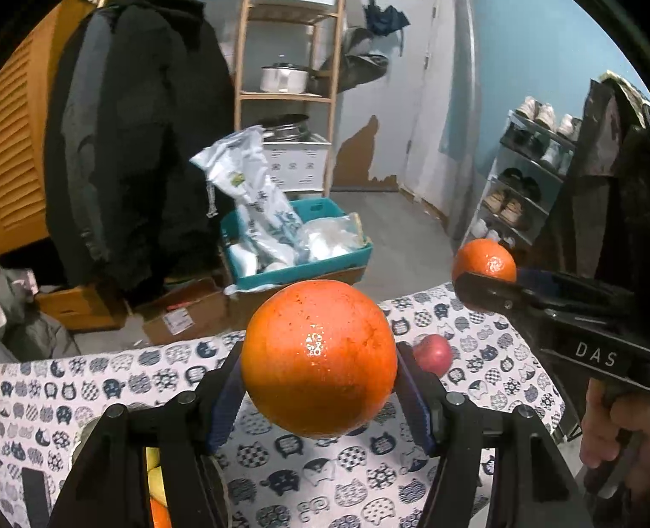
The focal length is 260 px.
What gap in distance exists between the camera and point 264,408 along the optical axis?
0.082 metres

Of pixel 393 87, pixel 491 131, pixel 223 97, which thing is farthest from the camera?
pixel 393 87

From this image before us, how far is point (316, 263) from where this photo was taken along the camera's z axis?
0.594 meters

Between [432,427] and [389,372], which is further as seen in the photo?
[389,372]

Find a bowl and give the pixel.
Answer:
[80, 438]

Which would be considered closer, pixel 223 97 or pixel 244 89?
pixel 223 97

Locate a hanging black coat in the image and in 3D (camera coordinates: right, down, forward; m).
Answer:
(138, 140), at (-0.365, -0.251, 0.375)

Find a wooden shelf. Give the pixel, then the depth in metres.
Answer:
(287, 97), 0.649 metres

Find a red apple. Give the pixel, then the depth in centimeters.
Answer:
(433,355), 35.6 centimeters

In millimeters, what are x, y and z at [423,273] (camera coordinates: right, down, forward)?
(483, 44, 1215)

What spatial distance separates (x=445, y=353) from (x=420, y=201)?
5.596 ft

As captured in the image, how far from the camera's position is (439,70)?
1298 millimetres

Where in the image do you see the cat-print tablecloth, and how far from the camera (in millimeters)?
[278,472], 235 millimeters

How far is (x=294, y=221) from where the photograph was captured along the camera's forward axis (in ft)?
2.298

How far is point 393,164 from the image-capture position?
1840mm

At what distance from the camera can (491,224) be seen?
1102 millimetres

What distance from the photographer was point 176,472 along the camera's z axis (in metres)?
0.041

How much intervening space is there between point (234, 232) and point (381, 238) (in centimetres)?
93.5

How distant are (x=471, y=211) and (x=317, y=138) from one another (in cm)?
109.5

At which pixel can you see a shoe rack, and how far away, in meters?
(521,195), 0.902 meters

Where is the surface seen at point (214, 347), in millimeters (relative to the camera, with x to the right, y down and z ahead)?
(-167, 126, 356)

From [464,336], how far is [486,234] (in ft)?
2.956

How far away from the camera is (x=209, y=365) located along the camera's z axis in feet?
1.102
